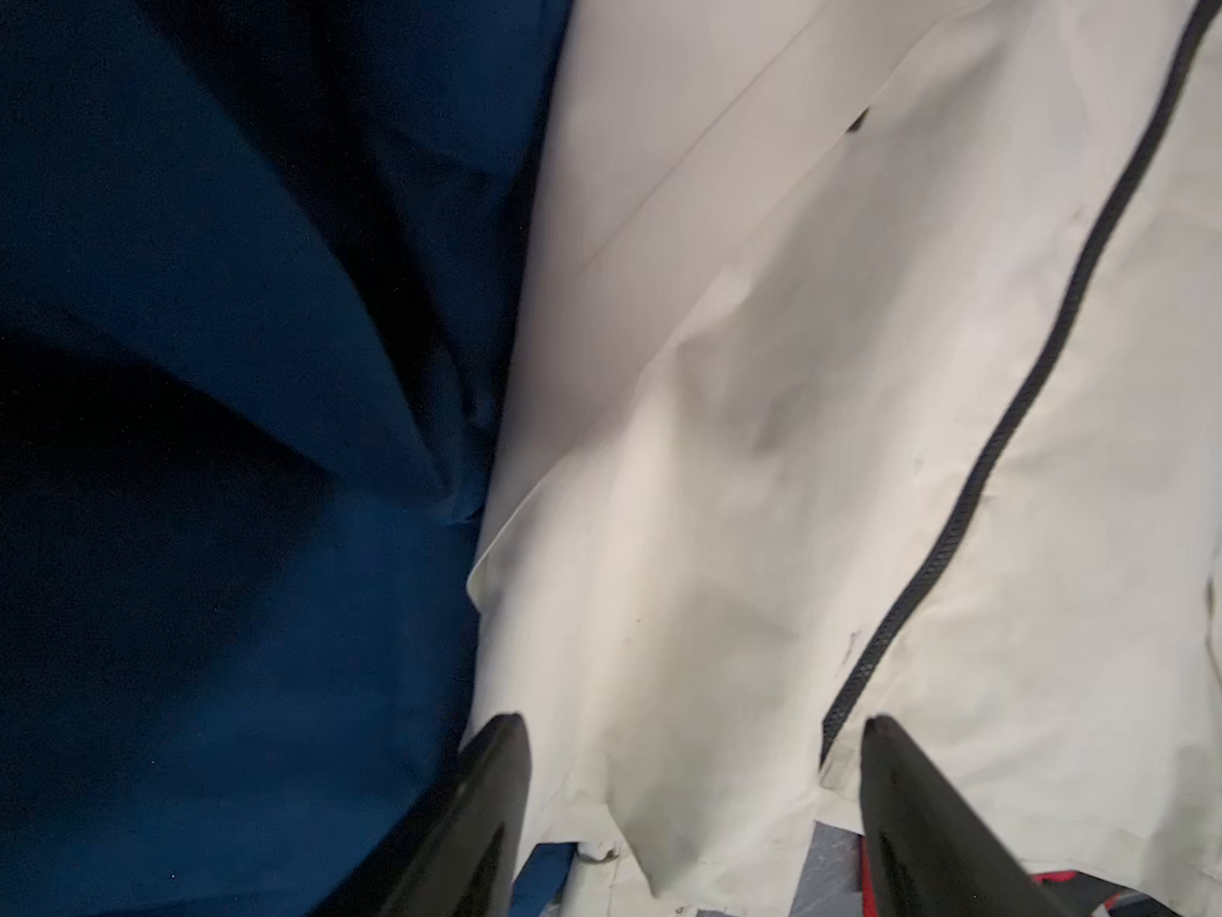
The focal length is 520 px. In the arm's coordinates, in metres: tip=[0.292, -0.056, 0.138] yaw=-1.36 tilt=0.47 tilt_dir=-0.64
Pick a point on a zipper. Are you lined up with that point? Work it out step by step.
Zipper: at (965, 512)
Spot straight below the gripper: (603, 578)
Offset right in the picture ≈ 0.137 m
Offset up in the picture ≈ 0.011 m
Picture right, in the arm's axes = (cos(yaw), sin(yaw)) = (cos(-1.36), sin(-1.36)) = (0.209, -0.978)
Picture up, in the arm's axes = (-sin(yaw), cos(yaw)) = (0.978, 0.209)
Move = offset right × picture right + offset up × picture up = 0.137 × (0.209, -0.978) + 0.011 × (0.978, 0.209) = (0.039, -0.132) m
New position = tip + move = (0.292, -0.056) + (0.039, -0.132) = (0.331, -0.188) m
Length of the move = √(0.039² + (-0.132)²) = 0.138 m
Lined up (within 0.02 m)? 0.138 ≥ 0.02, so no
